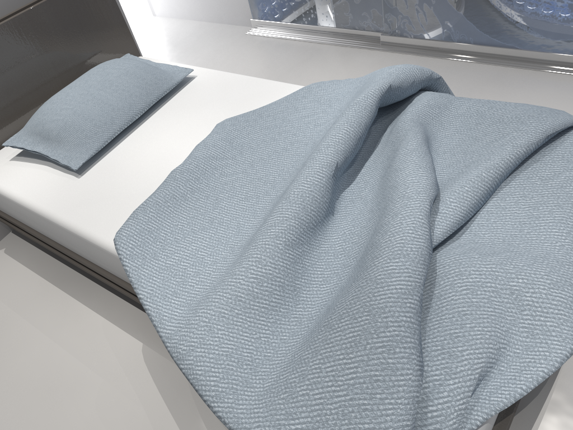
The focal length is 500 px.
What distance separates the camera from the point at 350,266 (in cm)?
121

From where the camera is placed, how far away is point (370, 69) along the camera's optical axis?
2.80m

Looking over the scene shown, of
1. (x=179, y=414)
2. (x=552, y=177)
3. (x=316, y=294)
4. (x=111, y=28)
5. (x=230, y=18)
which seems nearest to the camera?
(x=316, y=294)

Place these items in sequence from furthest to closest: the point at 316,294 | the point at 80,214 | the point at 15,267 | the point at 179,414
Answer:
the point at 15,267
the point at 80,214
the point at 179,414
the point at 316,294

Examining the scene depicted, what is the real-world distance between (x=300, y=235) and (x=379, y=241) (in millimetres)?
209

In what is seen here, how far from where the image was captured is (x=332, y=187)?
135 centimetres

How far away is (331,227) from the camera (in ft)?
4.38

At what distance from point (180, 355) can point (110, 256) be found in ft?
1.75

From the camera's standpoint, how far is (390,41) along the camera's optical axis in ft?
9.52

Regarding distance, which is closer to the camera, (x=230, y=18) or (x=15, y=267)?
(x=15, y=267)

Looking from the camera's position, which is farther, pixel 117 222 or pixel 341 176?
pixel 117 222

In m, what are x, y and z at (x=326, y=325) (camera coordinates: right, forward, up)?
(0.08, 1.05, -0.23)

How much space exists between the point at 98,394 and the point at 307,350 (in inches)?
37.8

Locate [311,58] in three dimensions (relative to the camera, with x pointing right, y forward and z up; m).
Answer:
(0.15, 3.03, 0.95)

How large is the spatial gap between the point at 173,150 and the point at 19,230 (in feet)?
2.64

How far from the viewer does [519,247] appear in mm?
1159

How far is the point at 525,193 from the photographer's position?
1.29m

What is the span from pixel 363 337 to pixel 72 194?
4.08 feet

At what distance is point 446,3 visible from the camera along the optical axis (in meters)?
2.57

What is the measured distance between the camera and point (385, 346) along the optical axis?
36.9 inches

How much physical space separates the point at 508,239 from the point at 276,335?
1.97 feet

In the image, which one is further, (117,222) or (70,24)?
(70,24)

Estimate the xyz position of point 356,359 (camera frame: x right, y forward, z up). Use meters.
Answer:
(0.13, 0.94, -0.27)
